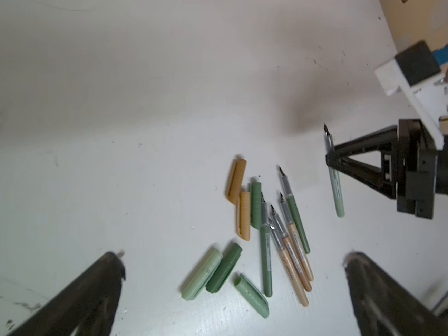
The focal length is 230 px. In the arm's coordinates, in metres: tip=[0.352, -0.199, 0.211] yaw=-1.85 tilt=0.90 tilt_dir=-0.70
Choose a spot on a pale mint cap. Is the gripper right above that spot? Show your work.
Pale mint cap: at (202, 273)
Where the gripper would land: (153, 237)
Gap right in the picture ≈ 0.059 m
Gap up in the picture ≈ -0.038 m
Picture right, in the arm's axes = (cos(yaw), sin(yaw)) = (cos(-1.85), sin(-1.85)) = (-0.276, -0.961)
Picture up, in the arm's axes = (-sin(yaw), cos(yaw)) = (0.961, -0.276)
Move = gap right × picture right + gap up × picture up = 0.059 × (-0.276, -0.961) + (-0.038) × (0.961, -0.276) = (-0.053, -0.046) m
Target = tip + move = (0.352, -0.199) + (-0.053, -0.046) = (0.299, -0.245) m
Length of the move = √((-0.053)² + (-0.046)²) = 0.070 m
Lined up (within 0.02 m)? 0.070 ≥ 0.02, so no
